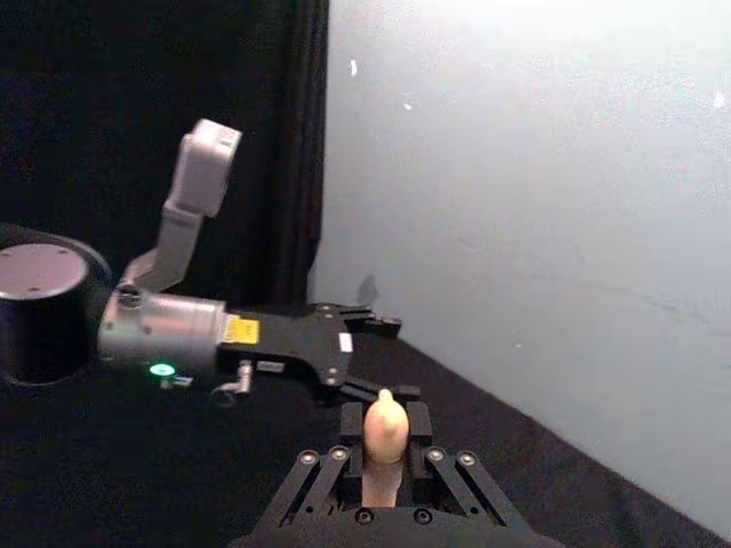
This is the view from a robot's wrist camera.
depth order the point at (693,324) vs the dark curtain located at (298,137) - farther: the dark curtain located at (298,137)
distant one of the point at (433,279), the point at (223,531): the point at (433,279)
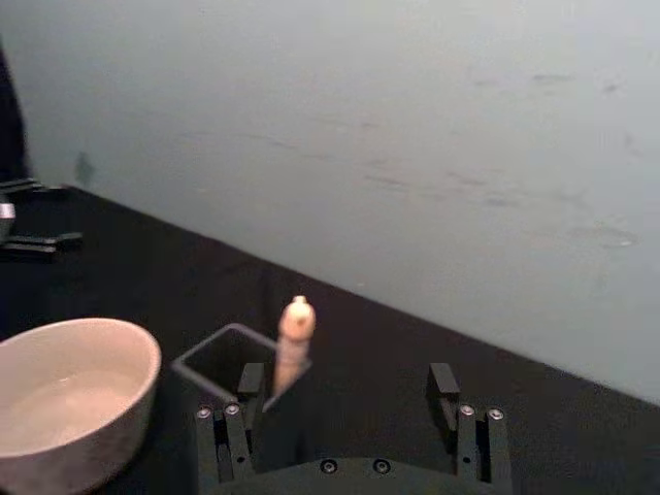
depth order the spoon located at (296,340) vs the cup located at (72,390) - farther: the cup
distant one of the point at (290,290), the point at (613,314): the point at (290,290)
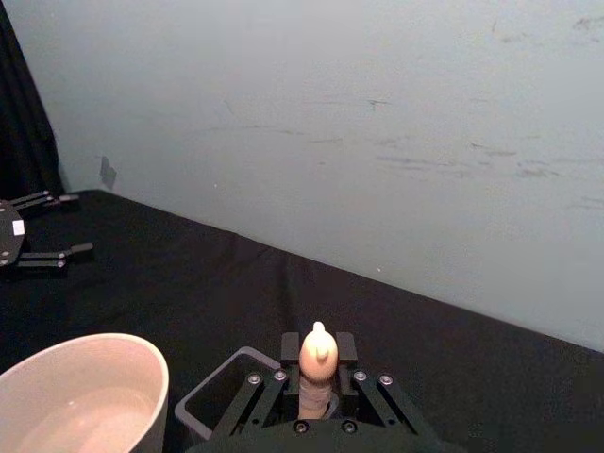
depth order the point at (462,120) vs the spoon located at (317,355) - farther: the point at (462,120)
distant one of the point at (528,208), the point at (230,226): the point at (230,226)
